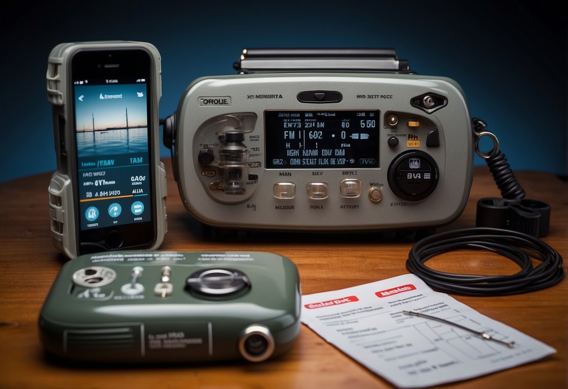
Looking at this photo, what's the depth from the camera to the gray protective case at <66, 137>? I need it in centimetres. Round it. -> 63 centimetres.
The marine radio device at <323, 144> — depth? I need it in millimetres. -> 681 millimetres.
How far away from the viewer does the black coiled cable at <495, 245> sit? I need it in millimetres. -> 682 millimetres.
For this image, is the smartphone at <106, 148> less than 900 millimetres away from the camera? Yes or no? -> Yes.
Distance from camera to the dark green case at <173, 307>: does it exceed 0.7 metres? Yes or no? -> No.
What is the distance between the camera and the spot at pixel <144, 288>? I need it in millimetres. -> 538 millimetres.
